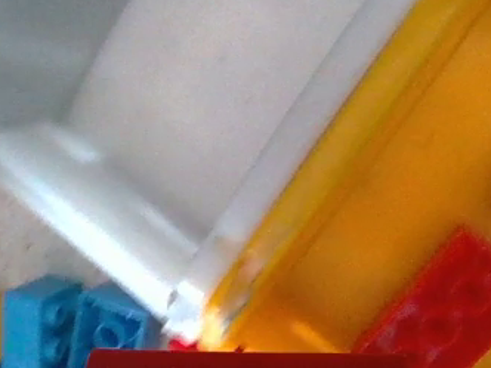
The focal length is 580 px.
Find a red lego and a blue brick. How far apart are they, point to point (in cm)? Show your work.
Red lego: pixel (469, 294), depth ≈ 18.9 cm
Blue brick: pixel (42, 306), depth ≈ 24.2 cm
Offset across the image ≈ 15.8 cm
Depth offset = 24.2 − 18.9 = 5.3 cm
Total distance = √(offset across the image² + depth offset²) = √(15.8² + 5.3²) = 16.7 cm
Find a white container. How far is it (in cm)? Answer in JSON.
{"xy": [160, 15], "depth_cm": 23.7}
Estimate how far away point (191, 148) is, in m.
0.24
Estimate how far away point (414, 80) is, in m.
0.15
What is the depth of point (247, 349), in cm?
19.2
